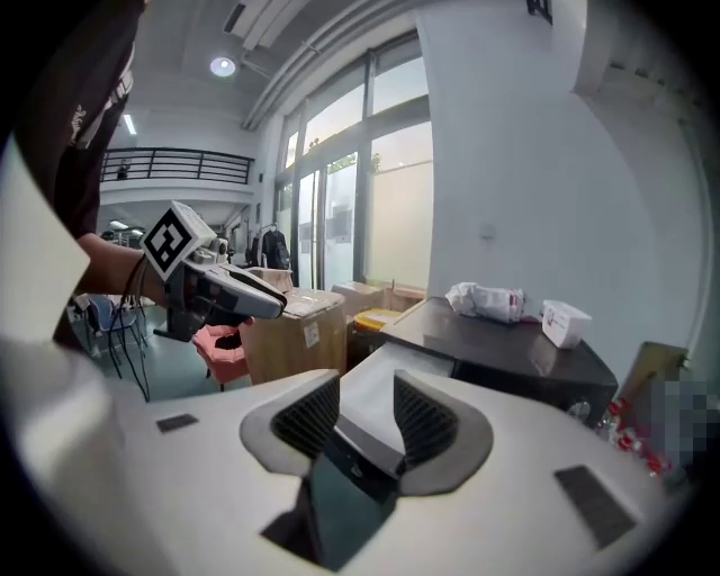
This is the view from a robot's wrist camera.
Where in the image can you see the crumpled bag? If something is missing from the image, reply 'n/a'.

(x=489, y=300)

